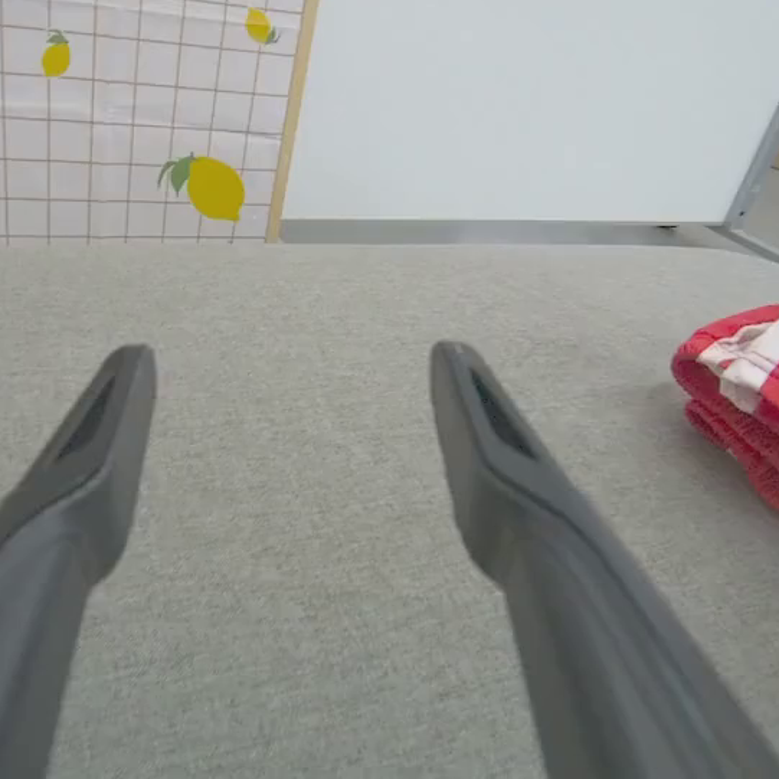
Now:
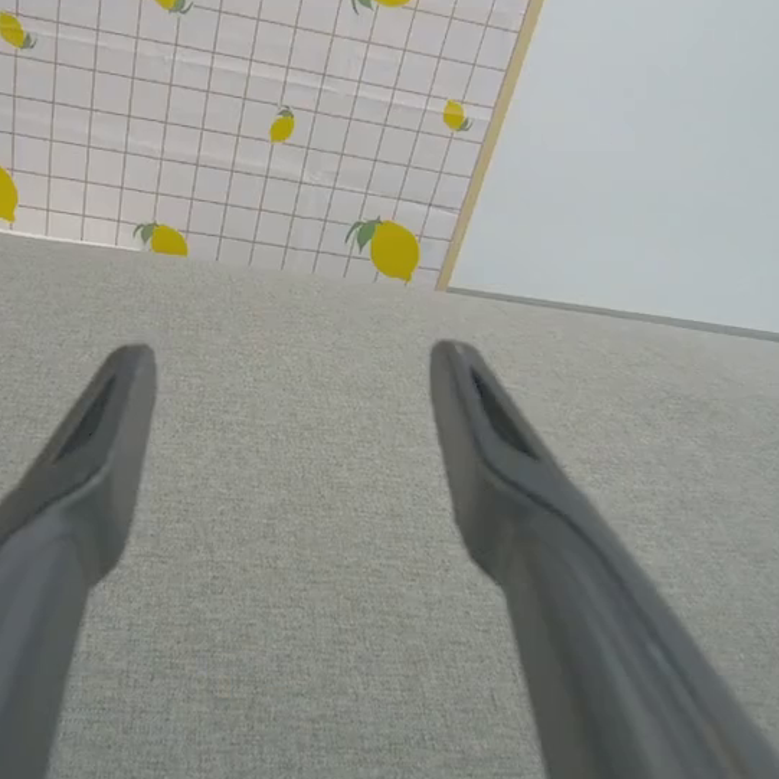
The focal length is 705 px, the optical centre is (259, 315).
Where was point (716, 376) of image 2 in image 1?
[582, 306]
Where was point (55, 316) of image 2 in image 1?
out of view
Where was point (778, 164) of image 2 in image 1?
[593, 51]
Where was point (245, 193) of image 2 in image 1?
[26, 143]
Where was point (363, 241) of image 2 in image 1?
[178, 183]
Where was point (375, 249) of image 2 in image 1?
[193, 191]
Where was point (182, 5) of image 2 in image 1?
out of view
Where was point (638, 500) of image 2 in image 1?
hidden
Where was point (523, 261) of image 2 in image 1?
[356, 182]
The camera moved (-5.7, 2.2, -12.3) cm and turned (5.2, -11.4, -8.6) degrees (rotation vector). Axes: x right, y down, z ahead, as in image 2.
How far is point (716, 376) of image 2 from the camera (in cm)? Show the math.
In image 1: (582, 306)
Lens distortion: small
Without the rotation = (582, 306) rotated by (-5.2, 11.4, 8.6) degrees = (766, 439)
Shift in y = 439 - 376 = 63 px
Pixels from centre = 439 - 315 = 124 px
Depth = (focal length * move down - pixels from centre * move ahead) / shift = (705 * 2.2 - 124 * (-12.3)) / 63 = (1551 - (-1525.2)) / 63 = 3076.2 / 63 = 48.8 cm
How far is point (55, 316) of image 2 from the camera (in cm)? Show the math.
In image 1: out of view, so can't triangulate
Depth by eye ~ 39.6 cm
